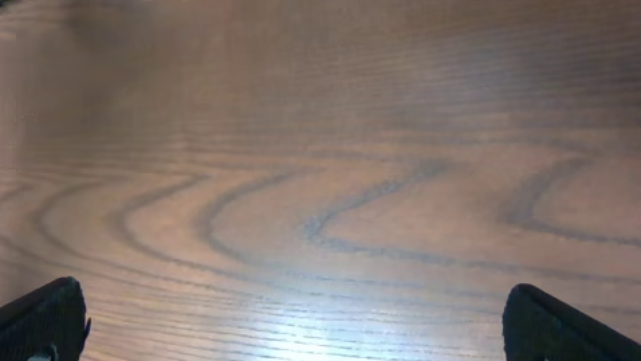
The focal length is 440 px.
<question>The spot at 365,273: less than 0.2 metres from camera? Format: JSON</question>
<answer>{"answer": false}</answer>
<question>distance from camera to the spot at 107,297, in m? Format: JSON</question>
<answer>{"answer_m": 0.385}</answer>
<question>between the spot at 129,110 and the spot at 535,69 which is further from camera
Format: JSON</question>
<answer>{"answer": "spot at 129,110"}</answer>
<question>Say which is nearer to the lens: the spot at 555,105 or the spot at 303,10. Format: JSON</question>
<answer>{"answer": "spot at 555,105"}</answer>
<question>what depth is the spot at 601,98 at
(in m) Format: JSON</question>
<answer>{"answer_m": 0.272}</answer>
